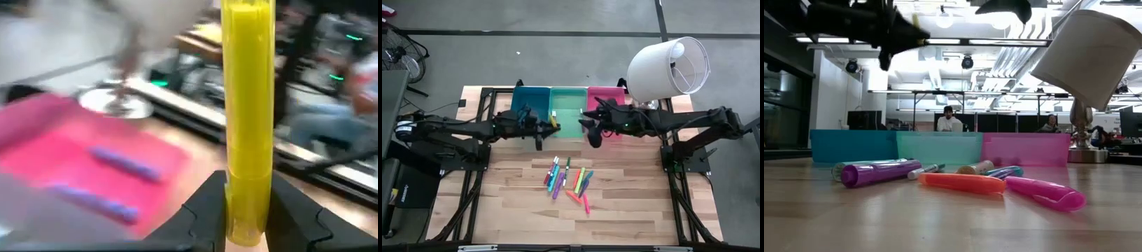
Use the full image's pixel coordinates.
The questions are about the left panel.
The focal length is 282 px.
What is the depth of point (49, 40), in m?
3.11
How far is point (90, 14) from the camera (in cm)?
445.5
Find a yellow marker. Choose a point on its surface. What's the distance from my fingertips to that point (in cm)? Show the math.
Where the fingertips would meet: pixel (248, 186), depth ≈ 11.0 cm
Yellow marker: pixel (246, 109), depth ≈ 7.0 cm
Forward = object depth − fingertip depth = 7.0 − 11.0 = -4.0 cm
Right of the fingertips ≈ -0.4 cm
Down from the fingertips ≈ -2.6 cm
Distance = √(forward² + right² + down²) = √((-4.0)² + (-0.4)² + (-2.6)²) = 4.8 cm
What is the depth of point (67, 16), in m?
3.97
